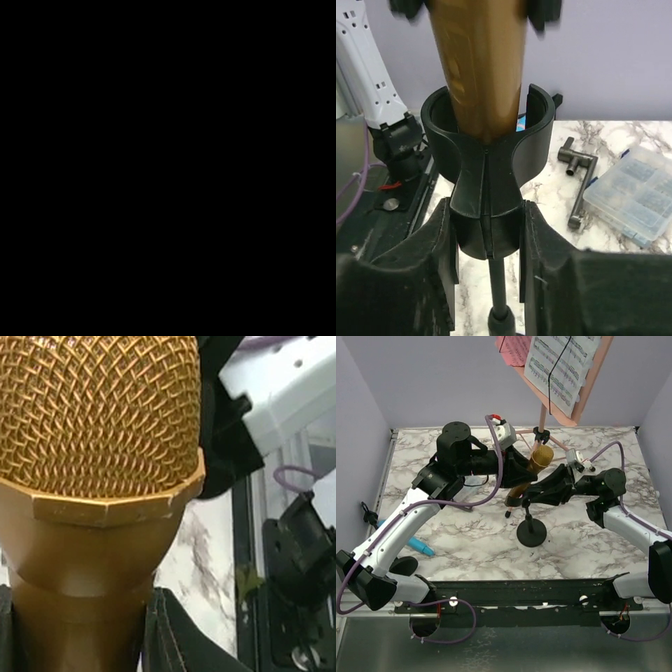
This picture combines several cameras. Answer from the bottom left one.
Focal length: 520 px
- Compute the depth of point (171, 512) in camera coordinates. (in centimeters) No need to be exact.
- Looks like 11 cm.
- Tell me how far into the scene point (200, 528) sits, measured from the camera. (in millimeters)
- The depth is 674 mm.
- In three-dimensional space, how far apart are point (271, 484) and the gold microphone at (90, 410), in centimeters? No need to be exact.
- My estimate is 67 cm.
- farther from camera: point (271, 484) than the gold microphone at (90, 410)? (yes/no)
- Yes.
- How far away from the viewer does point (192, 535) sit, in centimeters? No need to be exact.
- Looks like 67 cm.
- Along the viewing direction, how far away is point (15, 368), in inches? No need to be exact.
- 4 in from the camera.
